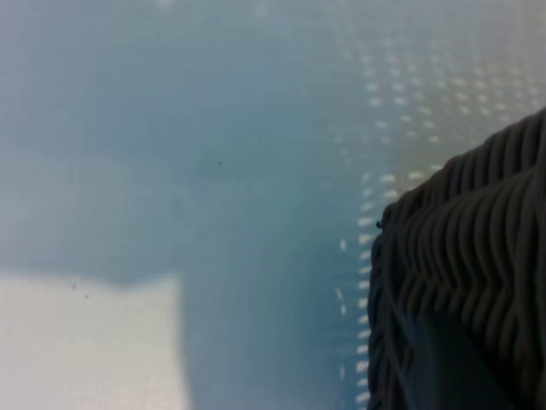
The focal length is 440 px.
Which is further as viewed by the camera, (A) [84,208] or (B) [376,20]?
(B) [376,20]

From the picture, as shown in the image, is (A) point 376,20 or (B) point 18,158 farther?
(A) point 376,20

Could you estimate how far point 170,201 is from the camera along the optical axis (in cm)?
14.9

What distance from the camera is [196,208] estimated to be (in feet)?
0.50

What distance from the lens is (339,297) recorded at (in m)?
0.18

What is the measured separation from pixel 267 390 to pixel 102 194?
0.10 metres

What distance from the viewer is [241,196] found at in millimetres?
159

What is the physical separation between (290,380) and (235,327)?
34 mm

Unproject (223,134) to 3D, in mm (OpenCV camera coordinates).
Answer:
(-19, -21, 154)

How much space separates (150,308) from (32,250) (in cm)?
4.1

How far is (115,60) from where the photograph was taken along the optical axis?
138 mm

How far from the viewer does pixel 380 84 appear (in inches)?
7.14

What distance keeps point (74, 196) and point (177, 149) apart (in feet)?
0.12

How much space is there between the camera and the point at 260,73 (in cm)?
15.9

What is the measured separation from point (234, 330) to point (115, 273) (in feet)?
0.16

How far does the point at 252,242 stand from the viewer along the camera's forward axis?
162mm

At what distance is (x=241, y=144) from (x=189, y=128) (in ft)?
0.06

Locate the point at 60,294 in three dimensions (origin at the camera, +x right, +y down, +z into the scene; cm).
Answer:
(-6.8, 3.1, 13.8)

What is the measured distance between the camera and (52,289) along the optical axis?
0.14 m

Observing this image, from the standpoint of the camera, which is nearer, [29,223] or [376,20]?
[29,223]

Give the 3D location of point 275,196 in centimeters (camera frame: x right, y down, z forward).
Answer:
(-0.1, 0.1, 16.5)
